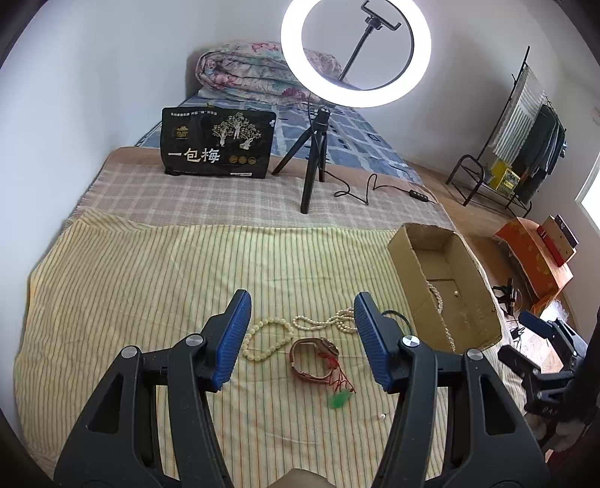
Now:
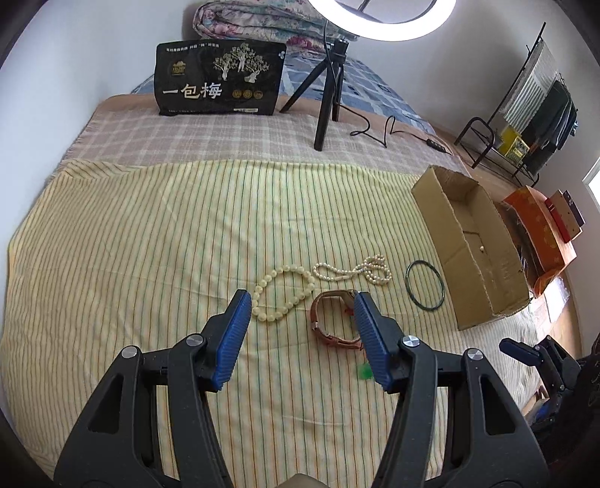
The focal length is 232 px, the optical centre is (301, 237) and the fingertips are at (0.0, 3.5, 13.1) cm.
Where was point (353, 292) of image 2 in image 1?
[324, 340]
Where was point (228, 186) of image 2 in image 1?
[225, 249]
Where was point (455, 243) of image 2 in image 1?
[422, 295]
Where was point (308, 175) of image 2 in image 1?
[293, 238]
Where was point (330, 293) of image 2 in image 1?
[306, 340]
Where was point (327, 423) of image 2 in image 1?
[302, 442]
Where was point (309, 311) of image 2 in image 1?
[289, 353]
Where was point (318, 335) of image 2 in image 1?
[294, 373]
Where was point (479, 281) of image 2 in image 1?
[442, 328]
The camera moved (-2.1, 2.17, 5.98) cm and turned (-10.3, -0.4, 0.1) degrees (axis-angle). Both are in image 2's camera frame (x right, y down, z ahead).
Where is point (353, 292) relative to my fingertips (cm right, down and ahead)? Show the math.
Same point in image 1: (324, 340)
Lens distortion: small
With the camera's turn undone = (324, 340) rotated by (10.3, 0.4, -0.1) degrees = (324, 293)
Disparity in x = 324 − 353 = -29 px
Pixels from centre = 324 − 301 = 23 px
Depth = (focal length × move right − pixels from centre × move ahead) / disparity = (232 × (-2.1) − 23 × 5.98) / (-29) = (-487.2 − 137.54) / (-29) = -624.74 / (-29) = 21.5 cm
Right of the camera ≈ 5.1 cm
Down from the camera ≈ 5.3 cm
Offset = (right, down, depth) − fingertips = (5.1, 5.3, 21.5) − (0.0, 3.5, 13.1) = (5.1, 1.8, 8.4) cm
Would the fingertips close on that exact spot? no
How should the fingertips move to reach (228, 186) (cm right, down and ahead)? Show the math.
Same point in image 1: (225, 249)
Lens distortion: too large to triangulate
Depth ≈ 27.3 cm
Right of the camera ≈ -9.0 cm
Down from the camera ≈ -6.3 cm
Offset = (right, down, depth) − fingertips = (-9.0, -6.3, 27.3) − (0.0, 3.5, 13.1) = (-9.0, -9.8, 14.2) cm
Would the fingertips close on that exact spot? no
